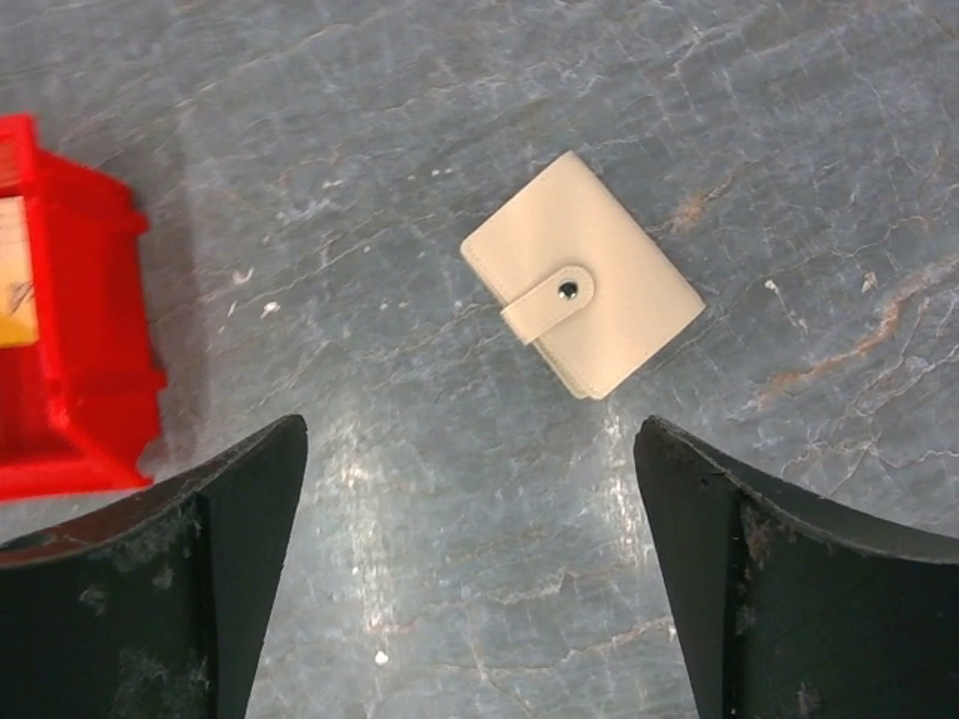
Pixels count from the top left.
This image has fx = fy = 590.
The arm's lateral step to align the jaws with the red bin at (81,381) is 7.0 inches left.
The Euclidean distance from the gripper fingertips to the beige cover at (564,231) is 6.6 inches.
The remaining forward travel before the fingers are even with the red bin at (81,381) is 3.2 inches.
